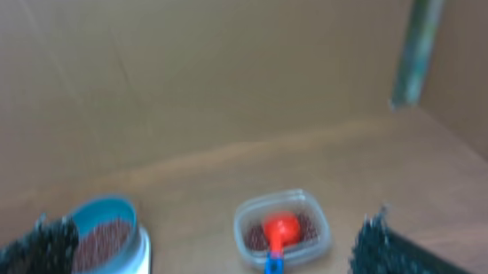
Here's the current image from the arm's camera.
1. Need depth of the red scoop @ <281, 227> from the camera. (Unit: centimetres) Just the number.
51.5
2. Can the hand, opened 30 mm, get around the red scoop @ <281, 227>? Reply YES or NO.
NO
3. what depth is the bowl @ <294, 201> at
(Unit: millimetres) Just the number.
544
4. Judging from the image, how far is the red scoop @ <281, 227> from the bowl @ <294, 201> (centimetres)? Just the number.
5.7
